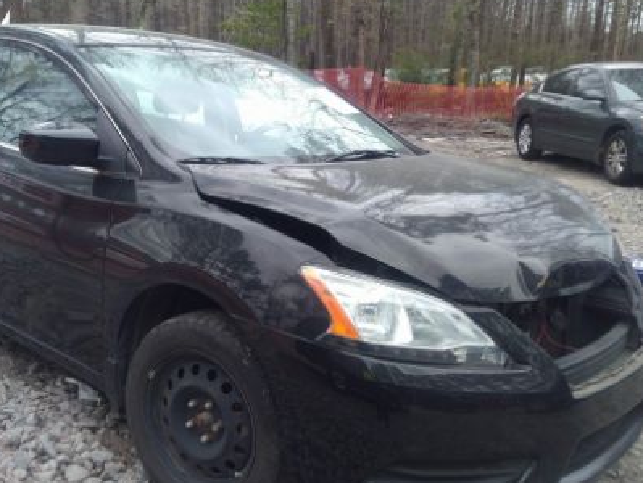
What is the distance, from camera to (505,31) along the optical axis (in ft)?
118

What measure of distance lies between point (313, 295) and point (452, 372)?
45 cm

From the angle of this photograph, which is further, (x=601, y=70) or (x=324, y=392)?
(x=601, y=70)

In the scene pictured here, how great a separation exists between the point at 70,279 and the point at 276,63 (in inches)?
67.9

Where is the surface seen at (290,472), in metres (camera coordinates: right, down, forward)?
(-0.09, 0.70, 2.33)

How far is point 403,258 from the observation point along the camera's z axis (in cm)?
237

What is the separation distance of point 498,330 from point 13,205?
205 centimetres

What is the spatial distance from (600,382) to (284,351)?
1.00 metres

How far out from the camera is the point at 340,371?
87.1 inches

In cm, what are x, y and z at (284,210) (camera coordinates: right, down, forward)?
(-12, -10, 251)

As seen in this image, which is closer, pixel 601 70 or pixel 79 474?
pixel 79 474

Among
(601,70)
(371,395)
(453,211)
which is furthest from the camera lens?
(601,70)

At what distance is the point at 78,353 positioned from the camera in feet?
9.95

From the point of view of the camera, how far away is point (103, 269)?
2.82m

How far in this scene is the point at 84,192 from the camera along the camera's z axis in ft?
9.57

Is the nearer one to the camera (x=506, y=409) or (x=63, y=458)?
(x=506, y=409)

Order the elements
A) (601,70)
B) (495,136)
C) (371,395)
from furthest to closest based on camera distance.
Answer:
(495,136) → (601,70) → (371,395)

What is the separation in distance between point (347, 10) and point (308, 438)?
30.1 meters

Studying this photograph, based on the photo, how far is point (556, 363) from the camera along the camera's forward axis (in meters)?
2.43

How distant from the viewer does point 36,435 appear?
312cm

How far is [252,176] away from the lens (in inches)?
109

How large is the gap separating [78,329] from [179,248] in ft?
2.37

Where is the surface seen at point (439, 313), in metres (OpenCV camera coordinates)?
(0.34, 0.21, 2.28)
